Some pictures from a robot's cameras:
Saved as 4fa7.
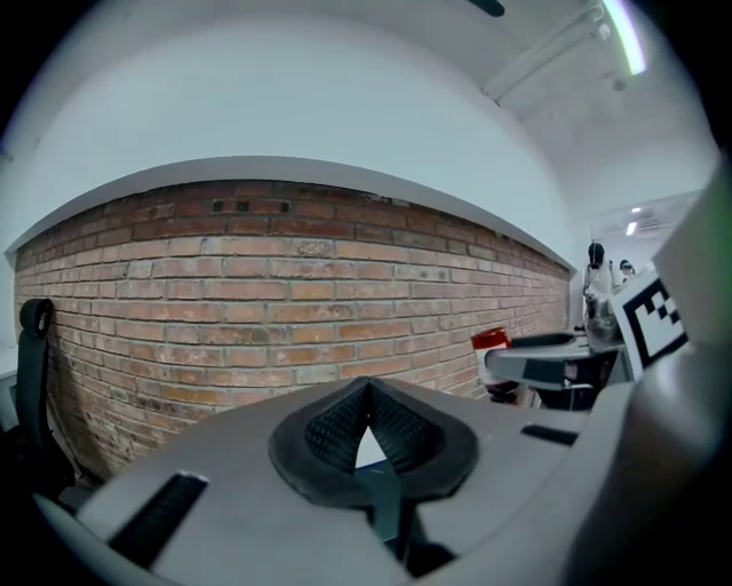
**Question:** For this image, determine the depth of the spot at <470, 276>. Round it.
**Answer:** 66 cm, roughly.

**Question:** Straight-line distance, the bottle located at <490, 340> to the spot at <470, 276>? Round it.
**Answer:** About 60 cm, straight-line.

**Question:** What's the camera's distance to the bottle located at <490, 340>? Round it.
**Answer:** Looks like 15 cm.

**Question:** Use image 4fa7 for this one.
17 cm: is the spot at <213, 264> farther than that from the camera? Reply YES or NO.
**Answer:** YES.

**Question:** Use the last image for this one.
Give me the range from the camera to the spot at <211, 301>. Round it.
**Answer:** About 36 cm from the camera.

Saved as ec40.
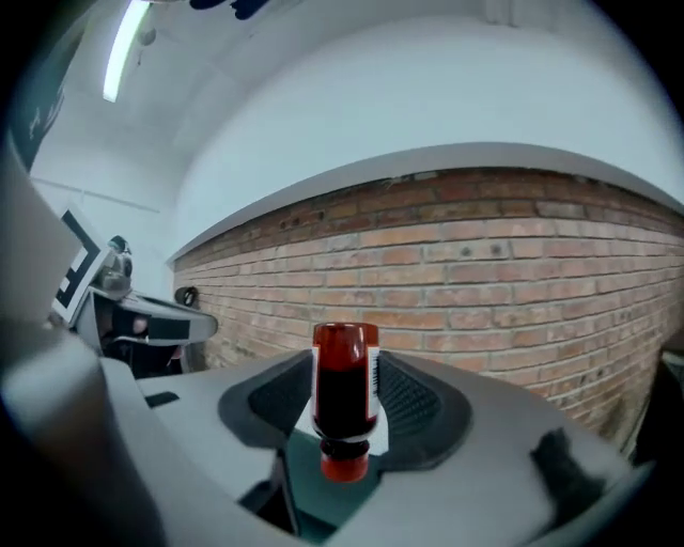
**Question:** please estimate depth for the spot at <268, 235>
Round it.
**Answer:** It's about 69 cm away.

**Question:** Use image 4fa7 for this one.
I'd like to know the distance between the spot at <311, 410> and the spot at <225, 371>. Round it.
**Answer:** About 49 cm.

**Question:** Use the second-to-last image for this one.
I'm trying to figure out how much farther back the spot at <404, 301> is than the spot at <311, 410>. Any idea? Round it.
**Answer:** 48 cm.

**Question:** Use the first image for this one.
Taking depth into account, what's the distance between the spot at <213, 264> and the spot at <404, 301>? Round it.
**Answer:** I get 56 cm.

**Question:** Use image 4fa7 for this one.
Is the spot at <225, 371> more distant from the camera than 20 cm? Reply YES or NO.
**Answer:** YES.

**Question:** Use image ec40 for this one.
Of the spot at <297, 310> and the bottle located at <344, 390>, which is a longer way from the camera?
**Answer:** The spot at <297, 310> is the more distant one.

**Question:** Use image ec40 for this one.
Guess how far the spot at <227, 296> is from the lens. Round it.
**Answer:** The spot at <227, 296> sits about 81 cm away.

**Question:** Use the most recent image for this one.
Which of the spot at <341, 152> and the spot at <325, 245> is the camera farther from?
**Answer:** The spot at <325, 245>, it's more distant.

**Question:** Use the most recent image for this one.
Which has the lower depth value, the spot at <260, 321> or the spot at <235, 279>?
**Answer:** The spot at <260, 321> is closer to the camera.

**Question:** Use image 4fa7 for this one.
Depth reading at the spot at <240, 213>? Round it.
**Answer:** Roughly 39 cm from the viewpoint.

